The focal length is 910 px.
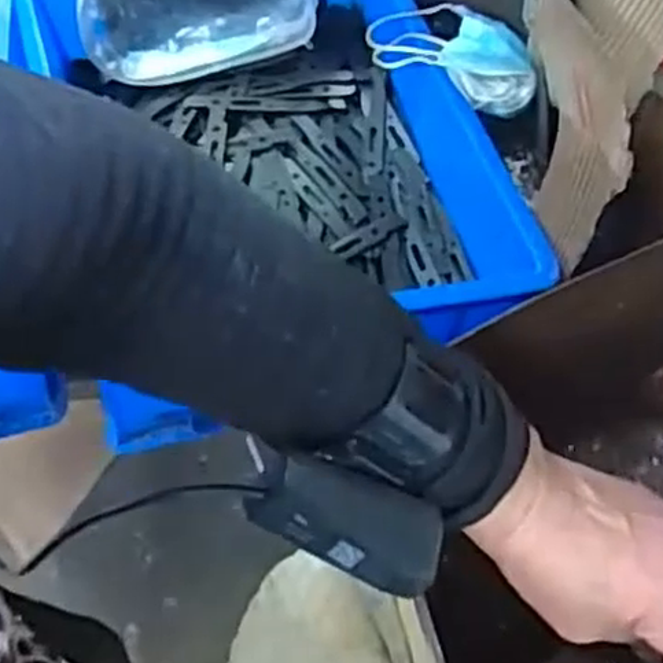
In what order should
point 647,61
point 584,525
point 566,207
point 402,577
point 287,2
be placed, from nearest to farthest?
point 402,577 → point 584,525 → point 647,61 → point 566,207 → point 287,2

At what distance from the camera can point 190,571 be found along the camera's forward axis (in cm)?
125.8

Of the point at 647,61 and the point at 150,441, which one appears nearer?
the point at 647,61

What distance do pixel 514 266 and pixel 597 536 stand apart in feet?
0.831

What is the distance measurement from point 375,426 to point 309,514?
4.1 centimetres

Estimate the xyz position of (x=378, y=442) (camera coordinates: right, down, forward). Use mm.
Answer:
(18, 41, 355)

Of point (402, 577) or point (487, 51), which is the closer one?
point (402, 577)

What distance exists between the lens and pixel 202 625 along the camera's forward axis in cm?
124.3

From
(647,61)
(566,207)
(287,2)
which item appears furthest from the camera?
(287,2)

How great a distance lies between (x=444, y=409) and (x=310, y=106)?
45.8 centimetres

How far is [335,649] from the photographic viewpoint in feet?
1.603

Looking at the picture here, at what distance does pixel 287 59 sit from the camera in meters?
0.774

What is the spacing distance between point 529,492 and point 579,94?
0.762ft

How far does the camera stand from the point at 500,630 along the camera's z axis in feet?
1.886

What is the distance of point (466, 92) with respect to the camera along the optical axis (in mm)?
644

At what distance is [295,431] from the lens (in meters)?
0.342

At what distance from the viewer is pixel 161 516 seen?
1.257 metres

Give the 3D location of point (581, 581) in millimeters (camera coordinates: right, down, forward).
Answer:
(105, 103, 391)

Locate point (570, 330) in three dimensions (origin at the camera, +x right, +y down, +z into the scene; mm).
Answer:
(130, -2, 494)

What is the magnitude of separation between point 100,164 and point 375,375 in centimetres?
13.4

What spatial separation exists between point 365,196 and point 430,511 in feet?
1.317

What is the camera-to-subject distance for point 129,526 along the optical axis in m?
1.268
